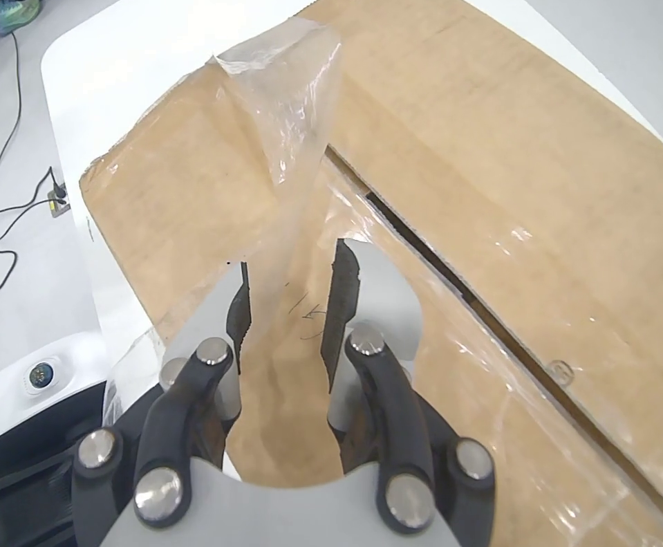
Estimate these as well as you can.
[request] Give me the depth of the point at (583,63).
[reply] 353 millimetres
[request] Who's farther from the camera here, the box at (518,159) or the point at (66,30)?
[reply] The point at (66,30)
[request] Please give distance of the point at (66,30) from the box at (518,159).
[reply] 1993 millimetres
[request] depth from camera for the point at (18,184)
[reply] 1098 millimetres
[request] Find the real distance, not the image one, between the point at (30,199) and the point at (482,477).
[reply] 1555 millimetres
